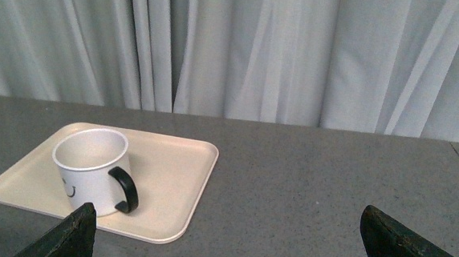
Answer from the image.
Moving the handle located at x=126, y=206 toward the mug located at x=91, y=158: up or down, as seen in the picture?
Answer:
up
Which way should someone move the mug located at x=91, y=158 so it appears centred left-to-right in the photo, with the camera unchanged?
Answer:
right
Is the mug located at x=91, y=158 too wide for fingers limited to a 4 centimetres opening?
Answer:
yes
